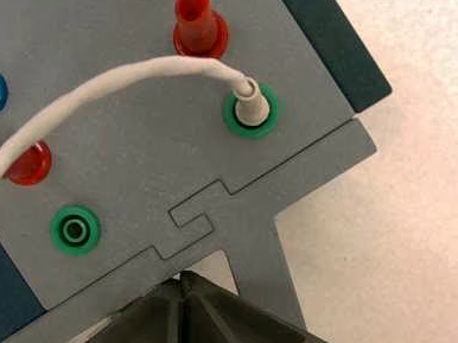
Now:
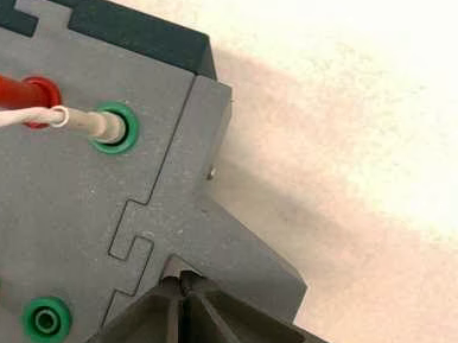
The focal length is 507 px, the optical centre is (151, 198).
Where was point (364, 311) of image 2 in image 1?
out of view
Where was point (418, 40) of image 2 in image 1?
out of view
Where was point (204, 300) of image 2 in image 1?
on the gripper
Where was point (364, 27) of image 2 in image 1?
out of view
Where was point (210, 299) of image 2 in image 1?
on the gripper
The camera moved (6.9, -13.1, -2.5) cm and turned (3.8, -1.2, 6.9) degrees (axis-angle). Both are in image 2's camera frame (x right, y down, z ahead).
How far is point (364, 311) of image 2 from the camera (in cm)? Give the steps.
Same point in image 1: out of view, so can't triangulate
Depth by eye ≈ 20.9 cm
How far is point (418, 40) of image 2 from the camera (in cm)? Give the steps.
Same point in image 1: out of view, so can't triangulate
Depth by eye ≈ 19.5 cm
